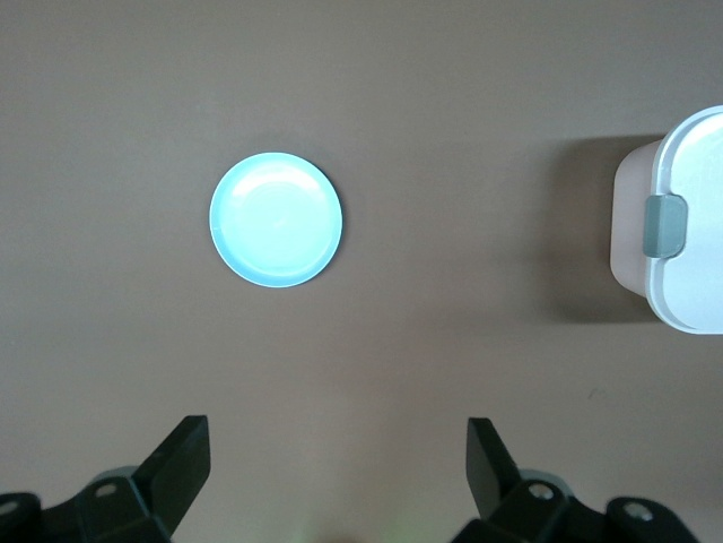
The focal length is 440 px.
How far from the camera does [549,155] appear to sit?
1.922 ft

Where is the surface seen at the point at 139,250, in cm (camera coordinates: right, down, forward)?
(-32.8, -3.8, 63.4)

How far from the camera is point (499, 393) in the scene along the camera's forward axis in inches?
25.42

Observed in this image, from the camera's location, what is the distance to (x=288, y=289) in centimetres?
63.4

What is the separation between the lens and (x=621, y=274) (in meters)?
0.570

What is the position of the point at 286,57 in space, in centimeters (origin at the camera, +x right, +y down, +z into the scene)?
(-10.5, -29.2, 58.1)

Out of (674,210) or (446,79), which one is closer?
(674,210)

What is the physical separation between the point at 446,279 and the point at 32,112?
0.627 metres

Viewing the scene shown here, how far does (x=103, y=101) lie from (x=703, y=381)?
940mm

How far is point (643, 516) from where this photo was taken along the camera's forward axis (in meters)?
0.093

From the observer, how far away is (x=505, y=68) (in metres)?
0.570

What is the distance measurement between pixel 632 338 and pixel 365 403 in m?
0.397

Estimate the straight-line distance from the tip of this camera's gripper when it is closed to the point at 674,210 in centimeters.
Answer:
44.8

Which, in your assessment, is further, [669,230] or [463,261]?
[463,261]

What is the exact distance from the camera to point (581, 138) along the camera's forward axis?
1.903ft

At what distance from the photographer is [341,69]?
58.0cm

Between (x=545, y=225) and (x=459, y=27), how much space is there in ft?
0.934

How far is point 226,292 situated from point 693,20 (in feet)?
2.334

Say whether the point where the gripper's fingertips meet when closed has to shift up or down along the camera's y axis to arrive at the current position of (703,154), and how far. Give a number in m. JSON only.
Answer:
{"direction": "up", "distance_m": 0.184}

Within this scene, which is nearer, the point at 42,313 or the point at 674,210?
the point at 674,210

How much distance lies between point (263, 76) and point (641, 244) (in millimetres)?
516

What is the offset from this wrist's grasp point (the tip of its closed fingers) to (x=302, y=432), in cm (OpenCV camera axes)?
(-8.6, 17.7, 50.6)

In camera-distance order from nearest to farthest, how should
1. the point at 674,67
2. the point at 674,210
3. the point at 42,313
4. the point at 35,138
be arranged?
the point at 674,210 < the point at 674,67 < the point at 35,138 < the point at 42,313

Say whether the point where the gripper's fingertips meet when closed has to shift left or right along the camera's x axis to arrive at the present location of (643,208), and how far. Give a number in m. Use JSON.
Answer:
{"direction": "right", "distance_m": 0.322}

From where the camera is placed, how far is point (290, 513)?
0.695m

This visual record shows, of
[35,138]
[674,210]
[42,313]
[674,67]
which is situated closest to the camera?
[674,210]

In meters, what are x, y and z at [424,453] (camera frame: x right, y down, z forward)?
(0.090, 0.269, 0.667)
